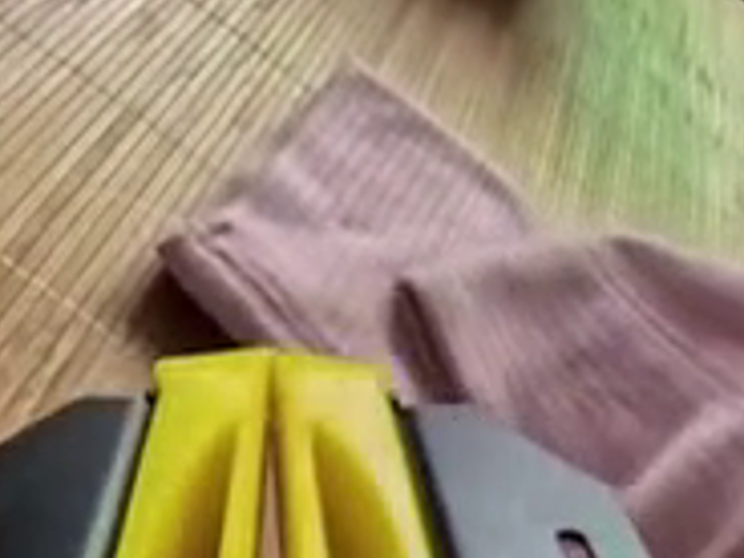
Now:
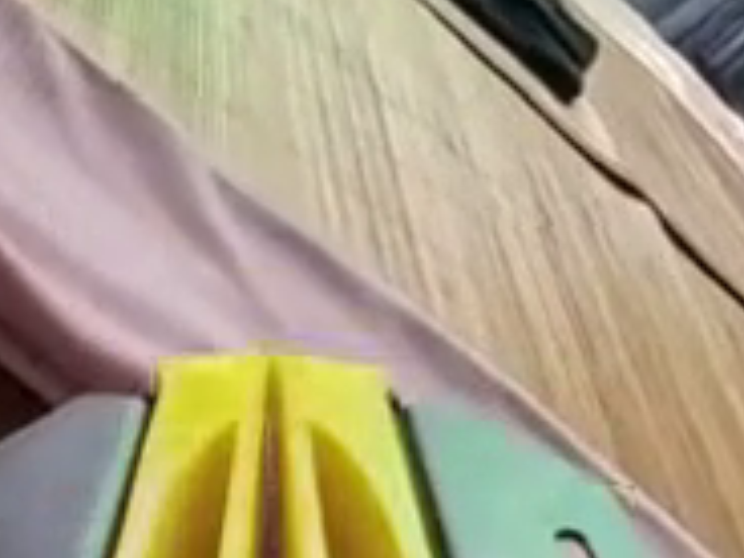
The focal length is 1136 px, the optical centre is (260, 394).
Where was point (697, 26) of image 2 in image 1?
out of view
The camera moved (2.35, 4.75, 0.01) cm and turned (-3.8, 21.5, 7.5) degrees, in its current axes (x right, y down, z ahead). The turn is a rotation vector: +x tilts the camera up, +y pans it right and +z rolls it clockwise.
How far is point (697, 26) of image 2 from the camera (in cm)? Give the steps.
In image 1: out of view, so can't triangulate
Depth ≈ 275.3 cm
